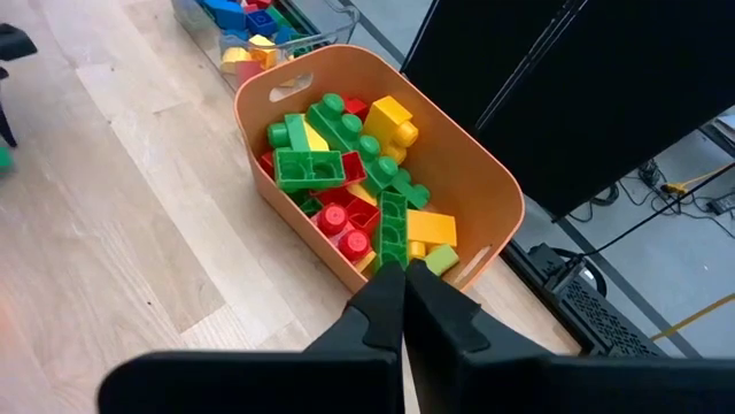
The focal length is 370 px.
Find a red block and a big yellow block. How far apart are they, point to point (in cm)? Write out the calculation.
Red block: pixel (356, 107), depth ≈ 44.6 cm
Big yellow block: pixel (388, 125), depth ≈ 41.5 cm
Difference across the image ≈ 4.7 cm
Depth difference = 44.6 - 41.5 = 3.1 cm
Straight-line distance = √(difference across the image² + depth difference²) = √(4.7² + 3.1²) = 5.6 cm
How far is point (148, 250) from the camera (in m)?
0.367
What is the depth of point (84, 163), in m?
0.391
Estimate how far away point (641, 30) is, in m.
1.065
